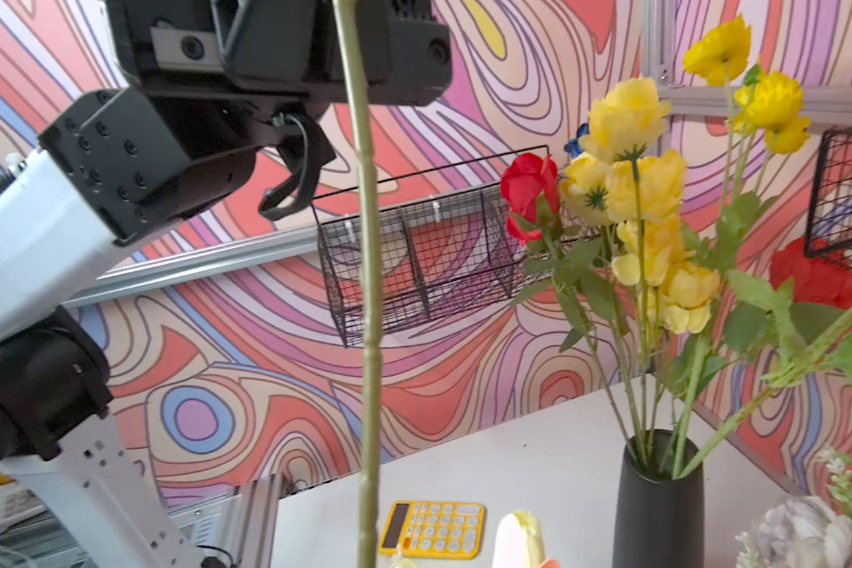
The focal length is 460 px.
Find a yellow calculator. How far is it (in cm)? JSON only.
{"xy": [428, 529], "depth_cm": 65.6}
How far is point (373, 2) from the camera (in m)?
0.126
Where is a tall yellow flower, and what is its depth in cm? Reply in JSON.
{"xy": [629, 115], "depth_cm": 27.2}
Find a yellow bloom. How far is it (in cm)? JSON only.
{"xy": [716, 58], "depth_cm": 44.6}
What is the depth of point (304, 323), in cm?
72.1
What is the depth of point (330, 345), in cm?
74.9
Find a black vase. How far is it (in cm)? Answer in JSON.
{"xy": [662, 507], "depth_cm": 42.3}
